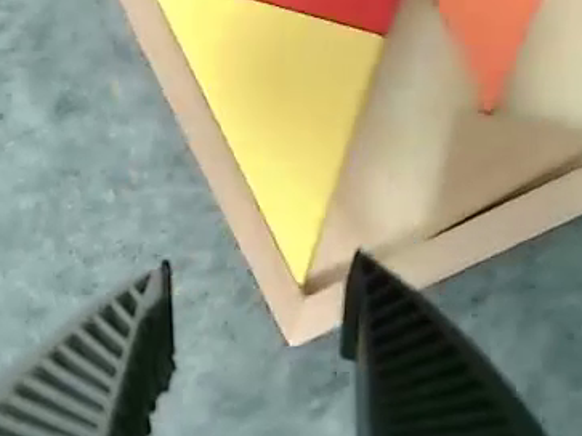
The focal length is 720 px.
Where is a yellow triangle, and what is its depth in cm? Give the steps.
Position in the image: (282, 77)
Opposite edges: (222, 129), (379, 52)
Apparent size = sqrt((379 - 222)**2 + (129 - 52)**2) = 175 px
Actual size ~ 4.6 cm
Distance = focal length * actual size / apparent size = 720 * 4.6 / 175 = 18.9 cm
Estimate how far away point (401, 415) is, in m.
0.09
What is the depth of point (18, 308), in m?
0.22
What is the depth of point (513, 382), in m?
0.19
